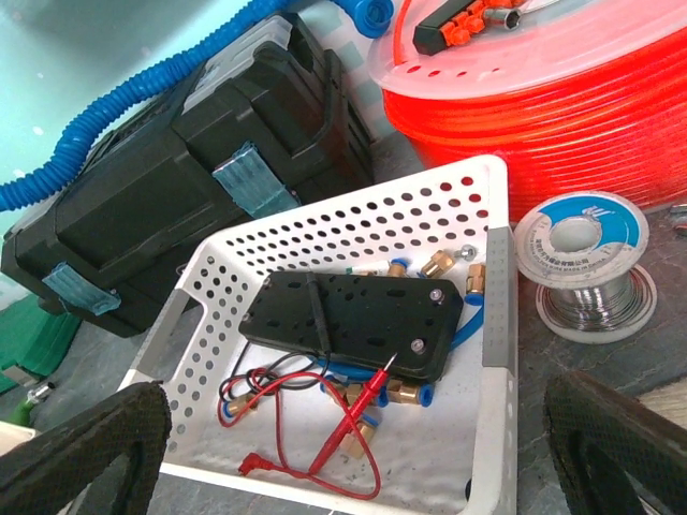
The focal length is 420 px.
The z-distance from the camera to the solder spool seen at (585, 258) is 208 mm.
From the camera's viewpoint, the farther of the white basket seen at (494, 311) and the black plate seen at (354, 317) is the black plate.
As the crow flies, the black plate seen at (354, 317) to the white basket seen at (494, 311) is 136 mm.
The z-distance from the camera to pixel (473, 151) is 284 mm.
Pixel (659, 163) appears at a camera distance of 244 mm.
